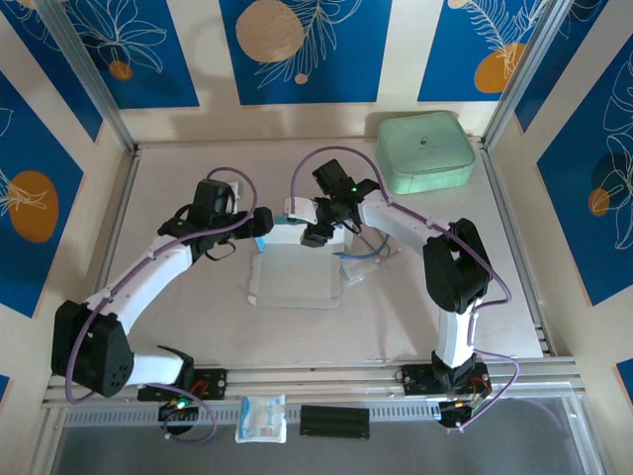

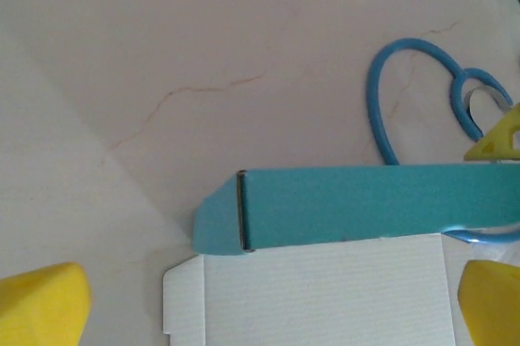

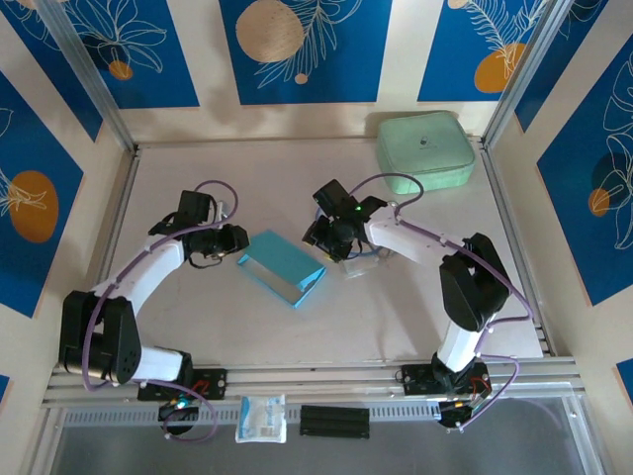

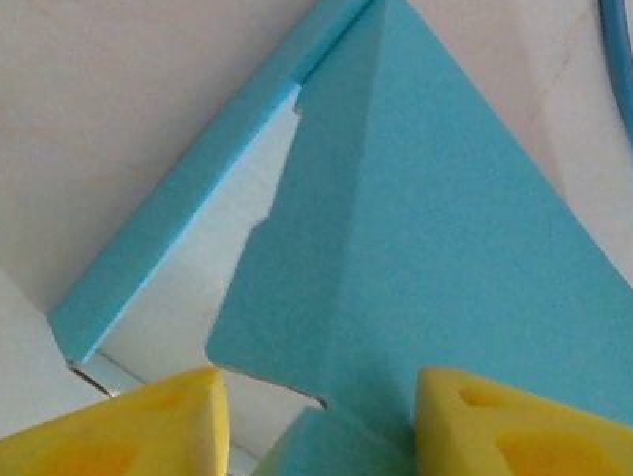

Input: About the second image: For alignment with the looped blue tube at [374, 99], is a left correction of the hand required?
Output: no
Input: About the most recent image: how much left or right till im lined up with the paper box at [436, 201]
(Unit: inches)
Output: 1 right
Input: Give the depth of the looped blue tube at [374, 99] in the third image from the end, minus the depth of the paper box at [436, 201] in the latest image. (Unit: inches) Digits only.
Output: 6
